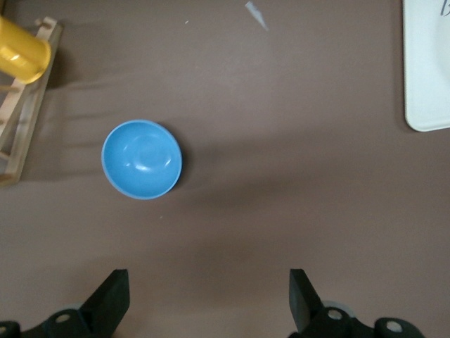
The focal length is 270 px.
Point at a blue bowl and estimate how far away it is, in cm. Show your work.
Location: (141, 154)
Edge pixels: (102, 159), (181, 159)
Size in pixels = 181 - 102 = 79 px
Physical size ≈ 13.2 cm
Depth = focal length · physical size / size in pixels = 270 · 13.2 / 79 = 45.1 cm
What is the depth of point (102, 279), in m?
0.57
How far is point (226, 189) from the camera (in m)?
0.51
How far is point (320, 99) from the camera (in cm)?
46.8
